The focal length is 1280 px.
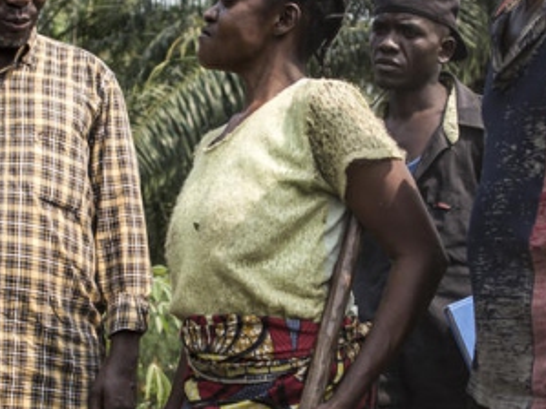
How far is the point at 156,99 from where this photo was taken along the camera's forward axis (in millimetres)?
10805

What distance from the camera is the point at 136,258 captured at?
7.20 feet

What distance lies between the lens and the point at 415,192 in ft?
5.90

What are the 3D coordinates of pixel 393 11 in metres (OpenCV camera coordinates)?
(0.24, -0.39, 2.66)

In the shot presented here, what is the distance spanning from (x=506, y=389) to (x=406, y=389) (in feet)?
3.23

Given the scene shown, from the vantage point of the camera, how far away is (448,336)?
255cm

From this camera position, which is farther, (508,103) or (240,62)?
(240,62)

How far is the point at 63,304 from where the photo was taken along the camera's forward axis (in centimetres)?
208

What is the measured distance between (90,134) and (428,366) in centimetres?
81

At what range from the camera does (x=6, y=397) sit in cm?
198

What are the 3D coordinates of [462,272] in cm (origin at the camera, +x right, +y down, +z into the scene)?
(37, 14, 259)

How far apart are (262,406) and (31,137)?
0.66 metres

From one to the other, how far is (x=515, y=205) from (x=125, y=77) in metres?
10.7

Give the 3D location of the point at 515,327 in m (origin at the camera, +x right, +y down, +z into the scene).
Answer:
(0.28, 0.15, 1.56)

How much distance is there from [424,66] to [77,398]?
3.51 feet

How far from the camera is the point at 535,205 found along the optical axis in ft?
5.02

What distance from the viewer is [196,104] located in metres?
10.8

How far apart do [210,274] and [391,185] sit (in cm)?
27

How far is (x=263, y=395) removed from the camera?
5.68ft
